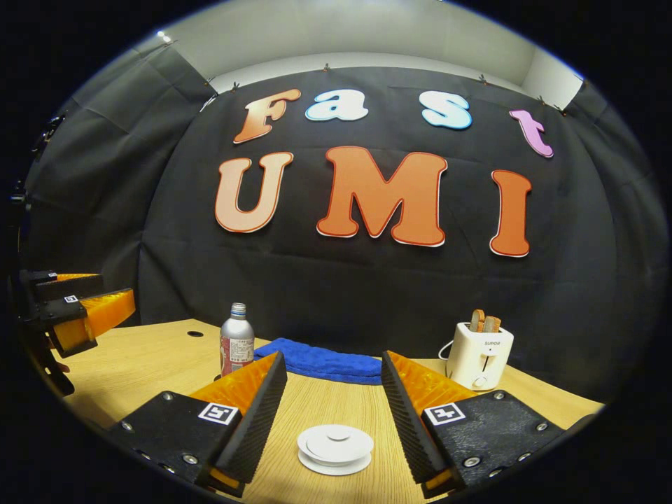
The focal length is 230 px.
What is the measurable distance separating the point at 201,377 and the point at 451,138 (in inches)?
38.31

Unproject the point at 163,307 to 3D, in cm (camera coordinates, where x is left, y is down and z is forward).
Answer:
(60.4, 21.7, 58.6)

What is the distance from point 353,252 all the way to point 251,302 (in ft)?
1.176

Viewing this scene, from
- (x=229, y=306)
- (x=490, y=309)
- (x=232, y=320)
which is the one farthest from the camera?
(x=229, y=306)

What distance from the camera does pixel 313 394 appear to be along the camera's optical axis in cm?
36.6

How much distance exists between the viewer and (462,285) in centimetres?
54.3

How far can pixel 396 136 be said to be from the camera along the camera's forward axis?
1.934ft

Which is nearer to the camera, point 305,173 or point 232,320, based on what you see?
point 232,320

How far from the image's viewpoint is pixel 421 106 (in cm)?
58.7

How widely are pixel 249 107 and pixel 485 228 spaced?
1031 millimetres

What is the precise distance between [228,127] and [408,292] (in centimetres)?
96.1

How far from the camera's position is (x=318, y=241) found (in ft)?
2.005

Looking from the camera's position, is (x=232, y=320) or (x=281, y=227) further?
(x=281, y=227)

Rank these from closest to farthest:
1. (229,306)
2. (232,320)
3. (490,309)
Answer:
(232,320)
(490,309)
(229,306)

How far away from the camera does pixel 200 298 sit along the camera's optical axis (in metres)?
0.655

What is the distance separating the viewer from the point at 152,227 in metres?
0.633

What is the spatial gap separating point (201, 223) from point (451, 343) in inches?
35.93

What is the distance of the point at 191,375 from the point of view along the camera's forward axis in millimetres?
317

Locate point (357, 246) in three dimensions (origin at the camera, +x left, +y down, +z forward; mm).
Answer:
(-57, -18, 596)

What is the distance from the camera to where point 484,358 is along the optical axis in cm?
33.2

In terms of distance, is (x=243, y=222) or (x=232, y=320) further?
(x=243, y=222)

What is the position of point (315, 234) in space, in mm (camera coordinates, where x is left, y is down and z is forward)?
(57, -54, 613)

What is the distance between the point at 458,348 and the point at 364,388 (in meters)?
0.243
